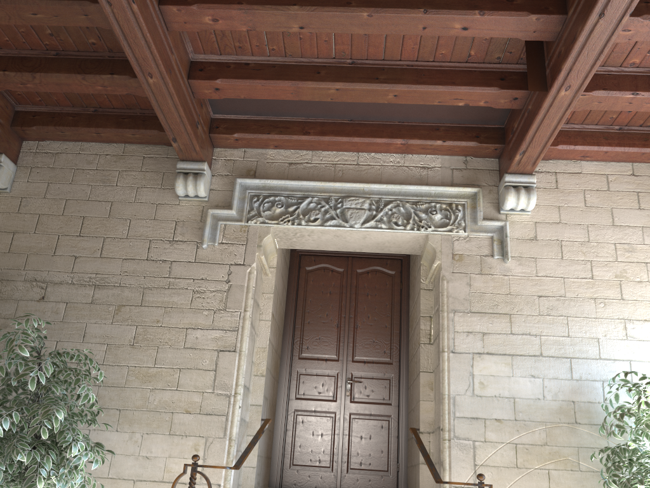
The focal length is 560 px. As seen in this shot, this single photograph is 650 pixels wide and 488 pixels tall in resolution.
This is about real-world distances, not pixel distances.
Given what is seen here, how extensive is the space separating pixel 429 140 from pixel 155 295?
217 centimetres

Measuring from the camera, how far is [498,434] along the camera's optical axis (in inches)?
135

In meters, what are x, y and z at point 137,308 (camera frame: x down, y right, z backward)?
(0.26, -1.26, -3.78)

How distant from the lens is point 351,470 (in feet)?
14.8

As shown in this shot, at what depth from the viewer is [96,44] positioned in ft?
11.5

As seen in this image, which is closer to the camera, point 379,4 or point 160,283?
point 379,4

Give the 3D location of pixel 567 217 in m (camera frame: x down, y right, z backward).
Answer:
(-0.37, 1.69, -3.91)

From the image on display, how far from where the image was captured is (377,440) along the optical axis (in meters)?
4.58

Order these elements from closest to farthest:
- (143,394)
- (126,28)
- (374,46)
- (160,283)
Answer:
1. (126,28)
2. (374,46)
3. (143,394)
4. (160,283)

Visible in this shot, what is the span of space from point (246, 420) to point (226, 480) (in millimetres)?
494

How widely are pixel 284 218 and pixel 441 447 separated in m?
1.83

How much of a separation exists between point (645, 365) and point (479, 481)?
1300 mm

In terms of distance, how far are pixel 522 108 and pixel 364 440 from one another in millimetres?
2777

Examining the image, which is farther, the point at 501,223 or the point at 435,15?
the point at 501,223

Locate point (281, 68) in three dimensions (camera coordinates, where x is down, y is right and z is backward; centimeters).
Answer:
(-125, -27, -349)

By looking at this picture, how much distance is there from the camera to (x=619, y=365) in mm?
3548

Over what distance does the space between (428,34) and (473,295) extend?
1663mm

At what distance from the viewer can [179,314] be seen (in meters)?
3.76

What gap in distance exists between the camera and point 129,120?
4093mm

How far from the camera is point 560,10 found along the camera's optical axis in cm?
284

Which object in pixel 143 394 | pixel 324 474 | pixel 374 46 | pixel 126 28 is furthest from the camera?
pixel 324 474

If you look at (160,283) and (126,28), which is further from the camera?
(160,283)

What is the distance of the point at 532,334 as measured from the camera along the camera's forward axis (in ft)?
11.9
